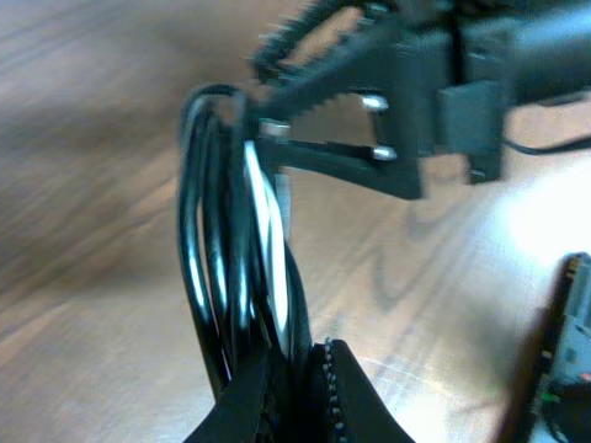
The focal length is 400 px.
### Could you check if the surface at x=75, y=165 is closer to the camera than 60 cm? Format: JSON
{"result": true}

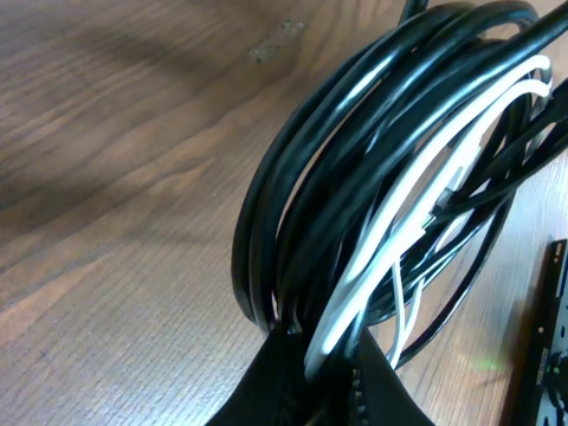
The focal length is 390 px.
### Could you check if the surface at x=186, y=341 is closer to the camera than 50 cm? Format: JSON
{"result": true}

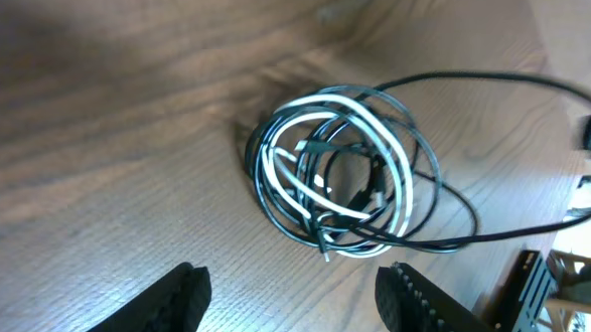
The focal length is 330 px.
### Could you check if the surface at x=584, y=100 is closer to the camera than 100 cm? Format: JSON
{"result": true}

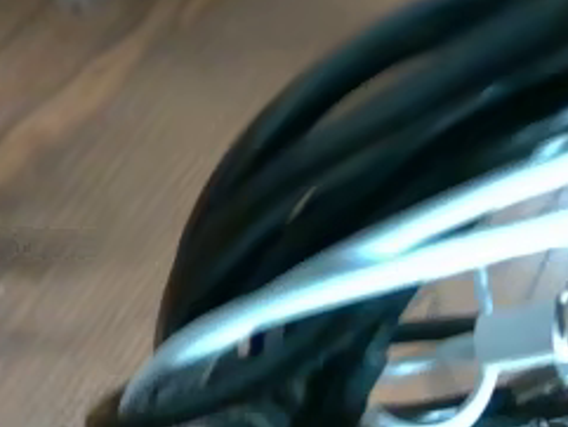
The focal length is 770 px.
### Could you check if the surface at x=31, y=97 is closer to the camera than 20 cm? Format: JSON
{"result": false}

